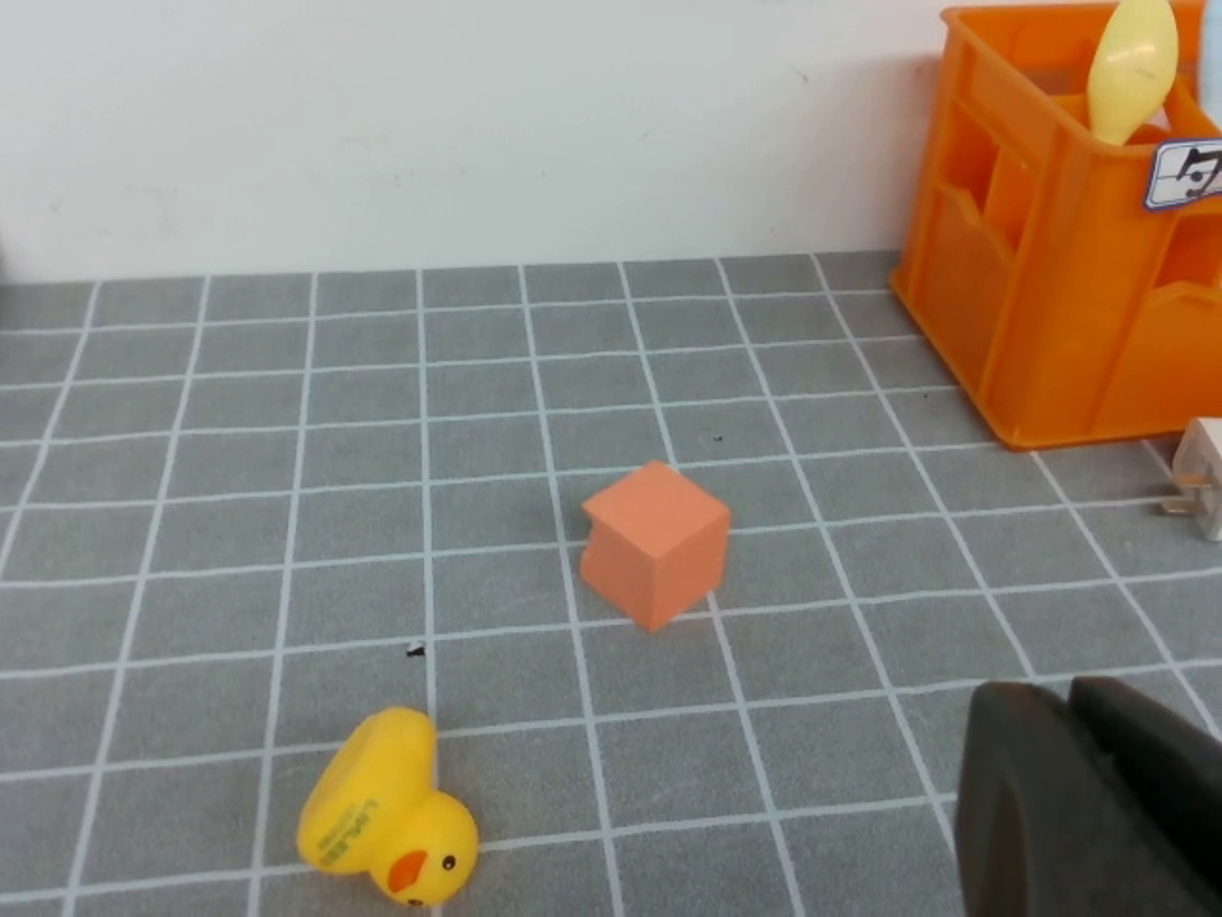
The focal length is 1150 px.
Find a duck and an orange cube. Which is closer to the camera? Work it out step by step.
Duck: at (388, 837), depth ~ 29.6 cm
Orange cube: at (653, 543), depth ~ 37.0 cm
Compare the depths: 29.6 < 37.0
Closer: duck
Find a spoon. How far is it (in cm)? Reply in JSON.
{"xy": [1133, 60], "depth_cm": 43.2}
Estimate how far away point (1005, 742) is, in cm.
9.9
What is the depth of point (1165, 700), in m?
0.376
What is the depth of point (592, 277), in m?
0.565
